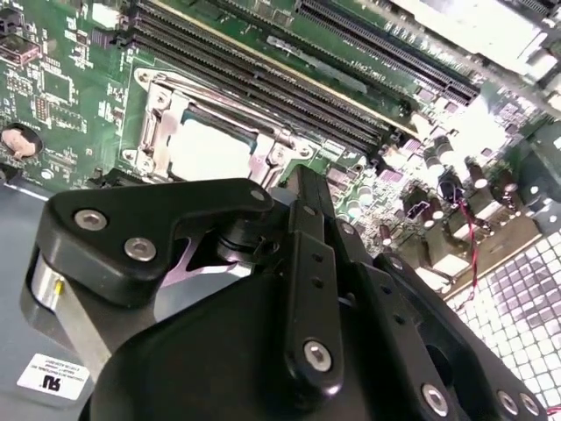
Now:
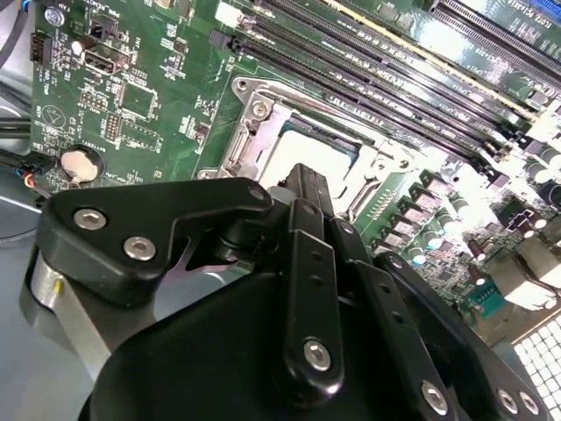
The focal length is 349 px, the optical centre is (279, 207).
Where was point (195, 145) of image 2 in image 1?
[114, 127]
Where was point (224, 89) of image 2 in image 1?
[130, 79]
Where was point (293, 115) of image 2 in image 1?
[191, 104]
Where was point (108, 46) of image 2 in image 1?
[20, 36]
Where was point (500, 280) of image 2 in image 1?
hidden
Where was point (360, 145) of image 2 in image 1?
[257, 133]
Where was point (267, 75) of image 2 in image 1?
[164, 67]
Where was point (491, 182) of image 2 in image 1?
[377, 176]
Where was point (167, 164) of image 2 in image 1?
[95, 143]
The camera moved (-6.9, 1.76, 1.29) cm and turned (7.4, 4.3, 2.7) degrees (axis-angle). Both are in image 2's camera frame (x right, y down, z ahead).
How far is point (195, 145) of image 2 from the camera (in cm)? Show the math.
Match in image 1: (114, 127)
Lens distortion: small
Without the rotation = (114, 127) rotated by (-7.4, -4.3, -2.7) degrees = (82, 180)
Shift in x = 82 - 195 = -113 px
Pixels from centre = 82 - 279 = -197 px
Depth = (focal length · move right - pixels from centre · move ahead) / shift = (349 · (-6.9) - (-197) · 1.29) / (-113) = (-2408.1 - (-254.13)) / (-113) = -2153.97 / (-113) = 19.1 cm
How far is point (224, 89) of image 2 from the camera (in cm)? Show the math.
Match in image 1: (130, 79)
Lens distortion: small
Without the rotation = (130, 79) rotated by (-7.4, -4.3, -2.7) degrees = (99, 132)
Shift in x = 99 - 224 = -125 px
Pixels from centre = 99 - 279 = -180 px
Depth = (focal length · move right - pixels from centre · move ahead) / shift = (349 · (-6.9) - (-180) · 1.29) / (-125) = (-2408.1 - (-232.2)) / (-125) = -2175.9 / (-125) = 17.4 cm
